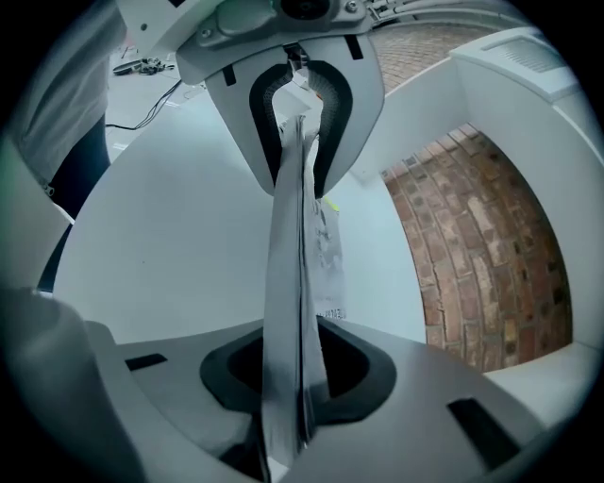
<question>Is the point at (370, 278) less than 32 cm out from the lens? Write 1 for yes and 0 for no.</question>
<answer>1</answer>
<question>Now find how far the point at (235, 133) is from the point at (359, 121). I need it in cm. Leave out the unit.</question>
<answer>7.0</answer>
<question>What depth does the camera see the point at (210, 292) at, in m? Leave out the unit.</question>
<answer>0.100</answer>
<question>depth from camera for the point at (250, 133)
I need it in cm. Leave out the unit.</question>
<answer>6.4</answer>
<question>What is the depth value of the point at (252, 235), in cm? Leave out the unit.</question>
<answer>14.2</answer>
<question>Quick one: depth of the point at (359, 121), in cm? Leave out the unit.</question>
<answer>6.1</answer>
